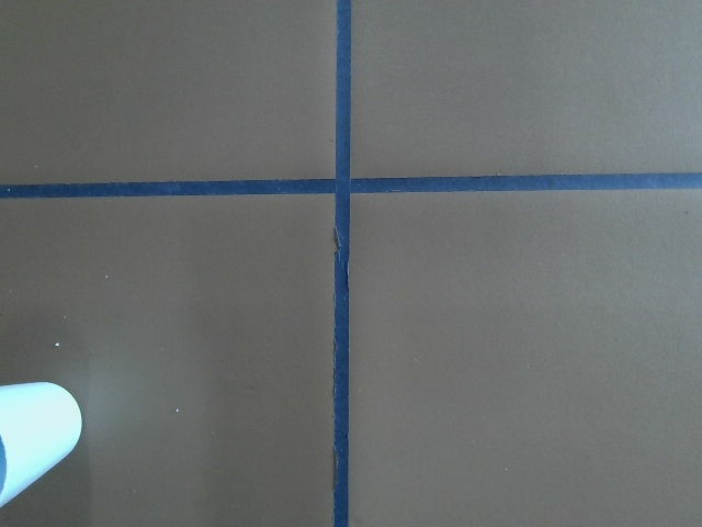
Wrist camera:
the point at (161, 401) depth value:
357 millimetres
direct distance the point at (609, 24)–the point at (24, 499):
524 millimetres
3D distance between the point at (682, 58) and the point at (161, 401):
419 millimetres
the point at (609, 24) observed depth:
333 millimetres
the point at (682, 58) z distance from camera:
328 millimetres
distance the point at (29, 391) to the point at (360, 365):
216 millimetres
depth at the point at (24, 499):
366 millimetres
